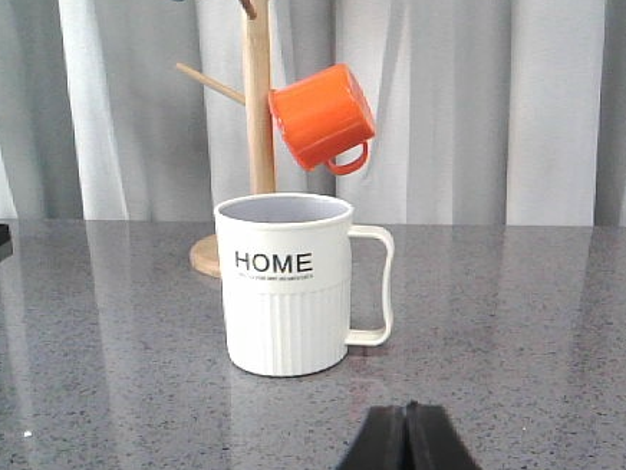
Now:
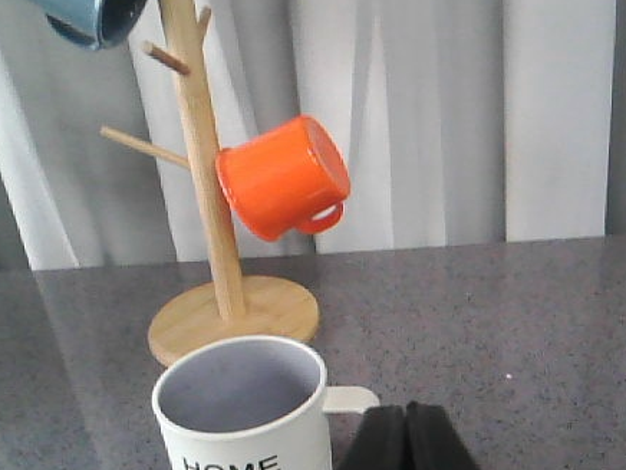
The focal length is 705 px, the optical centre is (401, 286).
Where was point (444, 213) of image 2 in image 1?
[453, 194]
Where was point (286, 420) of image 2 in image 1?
[321, 223]
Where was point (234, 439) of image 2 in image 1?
[279, 228]
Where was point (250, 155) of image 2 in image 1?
[296, 94]
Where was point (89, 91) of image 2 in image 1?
[159, 66]
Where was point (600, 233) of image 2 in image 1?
[589, 224]
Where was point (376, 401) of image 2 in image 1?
[393, 237]
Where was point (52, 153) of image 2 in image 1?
[121, 113]
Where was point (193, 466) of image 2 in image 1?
[243, 258]
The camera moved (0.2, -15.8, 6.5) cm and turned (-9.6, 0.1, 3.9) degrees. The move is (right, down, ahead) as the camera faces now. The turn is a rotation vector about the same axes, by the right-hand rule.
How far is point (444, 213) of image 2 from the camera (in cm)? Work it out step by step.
Match in image 1: (453, 194)
Lens distortion: small
Corrected for the turn = (453, 194) rotated by (9.6, -0.1, -3.9) degrees = (443, 67)
Shift in y = 67 − 213 = -146 px
Pixels from centre = 67 − 286 = -219 px
Depth = (focal length × move down − pixels from centre × move ahead) / shift = (705 × (-15.8) − (-219) × 6.5) / (-146) = (-11139 − (-1423.5)) / (-146) = -9715.5 / (-146) = 66.5 cm
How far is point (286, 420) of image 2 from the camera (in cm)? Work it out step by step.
Match in image 1: (321, 223)
Lens distortion: small
Corrected for the turn = (321, 223) rotated by (9.6, -0.1, -3.9) degrees = (309, 107)
Shift in y = 107 − 420 = -313 px
Pixels from centre = 107 − 286 = -179 px
Depth = (focal length × move down − pixels from centre × move ahead) / shift = (705 × (-15.8) − (-179) × 6.5) / (-313) = (-11139 − (-1163.5)) / (-313) = -9975.5 / (-313) = 31.9 cm
